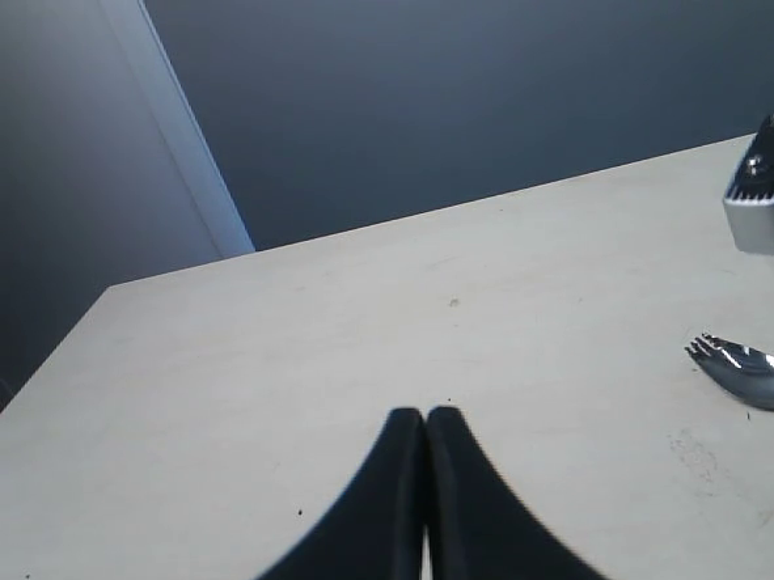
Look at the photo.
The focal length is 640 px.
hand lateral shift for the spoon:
191 millimetres right.
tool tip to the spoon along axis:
229 millimetres.
